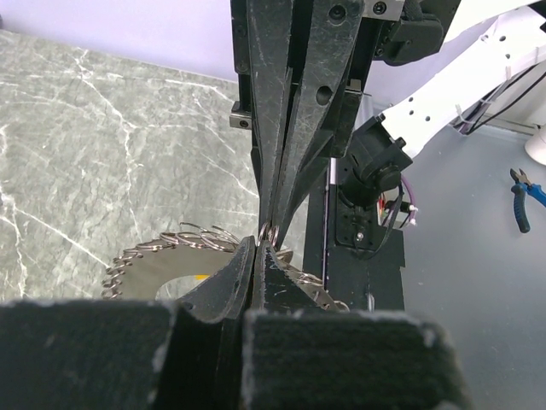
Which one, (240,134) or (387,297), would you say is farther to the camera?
(240,134)

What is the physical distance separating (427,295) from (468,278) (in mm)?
85

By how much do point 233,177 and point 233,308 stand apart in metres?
0.489

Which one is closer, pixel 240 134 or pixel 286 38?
pixel 286 38

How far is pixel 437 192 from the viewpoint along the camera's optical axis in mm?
609

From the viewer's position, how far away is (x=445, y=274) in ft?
1.686

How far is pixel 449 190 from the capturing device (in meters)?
0.617

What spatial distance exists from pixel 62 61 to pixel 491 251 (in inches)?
33.79

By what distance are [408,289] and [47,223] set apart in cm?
52.0

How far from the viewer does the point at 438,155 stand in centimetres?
66.7

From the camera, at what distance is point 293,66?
15.4 cm

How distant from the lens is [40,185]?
1.593ft

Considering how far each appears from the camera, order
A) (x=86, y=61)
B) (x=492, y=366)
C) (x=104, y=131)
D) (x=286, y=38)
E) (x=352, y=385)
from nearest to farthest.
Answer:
(x=352, y=385) → (x=286, y=38) → (x=492, y=366) → (x=104, y=131) → (x=86, y=61)

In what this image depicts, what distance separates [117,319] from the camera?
33 millimetres

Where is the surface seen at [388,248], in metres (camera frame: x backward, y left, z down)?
(-0.523, -0.183, 0.064)

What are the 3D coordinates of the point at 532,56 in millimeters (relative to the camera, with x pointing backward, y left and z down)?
(-364, -287, -165)

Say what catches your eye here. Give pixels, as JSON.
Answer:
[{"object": "ring", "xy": [162, 260]}]

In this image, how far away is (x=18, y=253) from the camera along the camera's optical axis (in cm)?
42.7
